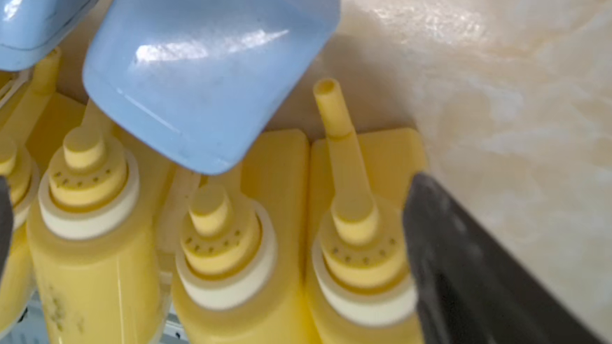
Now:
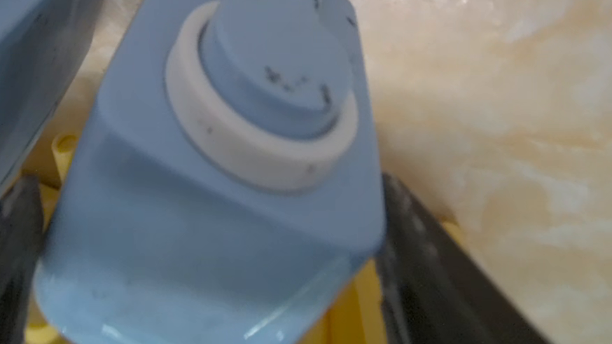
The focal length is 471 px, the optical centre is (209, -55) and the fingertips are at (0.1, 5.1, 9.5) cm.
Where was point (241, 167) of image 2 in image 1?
out of view
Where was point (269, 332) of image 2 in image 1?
[258, 91]
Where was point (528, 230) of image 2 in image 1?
[475, 137]
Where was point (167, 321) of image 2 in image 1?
[185, 83]
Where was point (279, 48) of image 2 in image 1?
out of view
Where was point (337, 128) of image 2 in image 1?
out of view
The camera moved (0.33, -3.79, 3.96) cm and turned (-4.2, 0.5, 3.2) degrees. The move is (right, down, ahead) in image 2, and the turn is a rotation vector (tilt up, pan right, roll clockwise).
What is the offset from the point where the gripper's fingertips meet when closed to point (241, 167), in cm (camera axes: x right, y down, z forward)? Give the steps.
In image 1: out of view, so can't triangulate
Depth ≈ 7.2 cm
Right of the camera ≈ 0.5 cm
Down from the camera ≈ 3.2 cm
From the fingertips = (right, down, depth) - fingertips = (0.5, 3.2, 7.2) - (0.1, 5.1, 9.5) = (0.4, -1.9, -2.3) cm
Is that point where the fingertips would close? no
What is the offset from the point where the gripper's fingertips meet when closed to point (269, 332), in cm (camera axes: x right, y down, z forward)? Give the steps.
In image 1: (258, 91)
Lens distortion: small
Without the rotation = (258, 91) rotated by (4.2, -0.5, -3.2) degrees = (260, 51)
Disparity in y = 51 - 332 = -281 px
Pixels from centre = 51 - (-55) = 106 px
Depth = (focal length * move down - pixels from centre * move ahead) / disparity = (471 * (-3.79) - 106 * 3.96) / (-281) = (-1785.09 - 419.76) / (-281) = -2204.85 / (-281) = 7.8 cm
Right of the camera ≈ 1.0 cm
Down from the camera ≈ 6.0 cm
From the fingertips = (right, down, depth) - fingertips = (1.0, 6.0, 7.8) - (0.1, 5.1, 9.5) = (0.9, 0.9, -1.7) cm
Is that point where the fingertips would close? yes
